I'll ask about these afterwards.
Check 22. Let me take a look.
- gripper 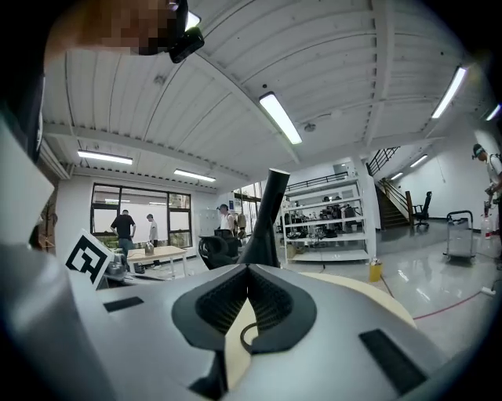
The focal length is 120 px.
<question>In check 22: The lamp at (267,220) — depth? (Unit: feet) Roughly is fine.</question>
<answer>About 1 ft</answer>
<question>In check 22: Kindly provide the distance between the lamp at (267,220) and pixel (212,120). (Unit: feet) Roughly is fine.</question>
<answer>About 7 ft</answer>
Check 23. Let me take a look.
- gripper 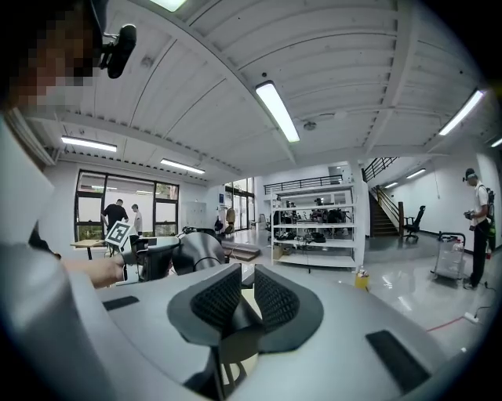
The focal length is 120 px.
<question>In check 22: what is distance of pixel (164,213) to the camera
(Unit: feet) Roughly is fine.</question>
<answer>About 13 ft</answer>
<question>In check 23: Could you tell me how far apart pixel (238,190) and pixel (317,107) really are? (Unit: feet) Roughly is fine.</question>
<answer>About 17 ft</answer>
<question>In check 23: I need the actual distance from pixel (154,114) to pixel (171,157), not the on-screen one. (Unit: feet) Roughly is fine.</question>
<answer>About 5 ft</answer>
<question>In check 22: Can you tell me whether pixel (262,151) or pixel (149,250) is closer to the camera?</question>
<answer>Pixel (149,250)</answer>
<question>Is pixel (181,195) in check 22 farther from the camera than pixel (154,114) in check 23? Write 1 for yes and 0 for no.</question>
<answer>1</answer>
